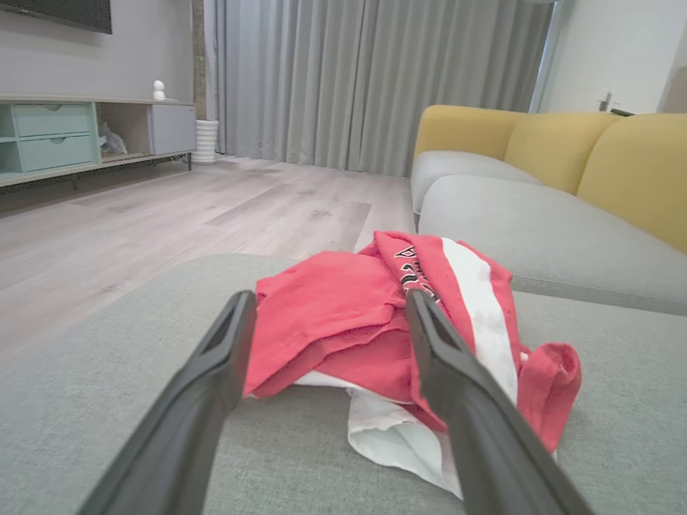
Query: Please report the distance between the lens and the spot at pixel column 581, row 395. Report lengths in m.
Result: Around 0.28 metres.
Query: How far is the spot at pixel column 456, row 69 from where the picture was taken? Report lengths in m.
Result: It's roughly 3.32 metres from the lens.
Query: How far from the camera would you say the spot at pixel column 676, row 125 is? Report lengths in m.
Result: 1.10 metres from the camera.
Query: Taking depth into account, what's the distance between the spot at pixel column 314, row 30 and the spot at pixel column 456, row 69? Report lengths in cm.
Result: Straight line: 130 centimetres.
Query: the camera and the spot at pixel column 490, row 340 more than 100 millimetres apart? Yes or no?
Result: Yes
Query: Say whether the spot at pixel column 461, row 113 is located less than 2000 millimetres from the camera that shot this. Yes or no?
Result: No
